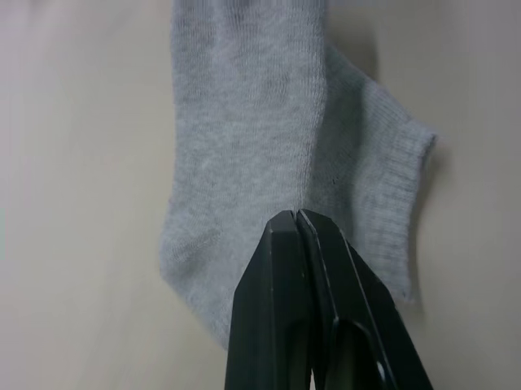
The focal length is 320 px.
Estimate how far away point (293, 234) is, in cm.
7.4
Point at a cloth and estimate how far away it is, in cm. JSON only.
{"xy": [285, 127], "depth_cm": 11.8}
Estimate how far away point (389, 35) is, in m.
0.147
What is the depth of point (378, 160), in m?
0.118
